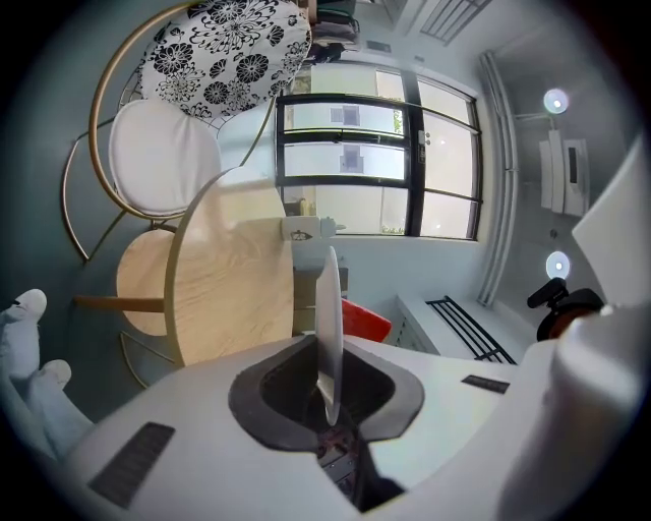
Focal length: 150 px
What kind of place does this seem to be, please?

It appears to be an indoor room with a round wooden table, a cushioned chair and large dark-framed windows.

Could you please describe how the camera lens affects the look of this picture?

The picture has a strong wide-angle, fisheye look, with curved distortion and dark corners.

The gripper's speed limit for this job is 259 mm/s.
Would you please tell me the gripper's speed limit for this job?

The gripper's speed limit for this job is 259 mm/s.

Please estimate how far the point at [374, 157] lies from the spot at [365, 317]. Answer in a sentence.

The point at [374, 157] and the spot at [365, 317] sit about 2969 mm from each other.

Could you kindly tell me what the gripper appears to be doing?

The gripper seems to be holding or handling a thin, white, plate-like object.

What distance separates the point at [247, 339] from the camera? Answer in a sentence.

Measured from the camera, the point at [247, 339] is 222 mm away.

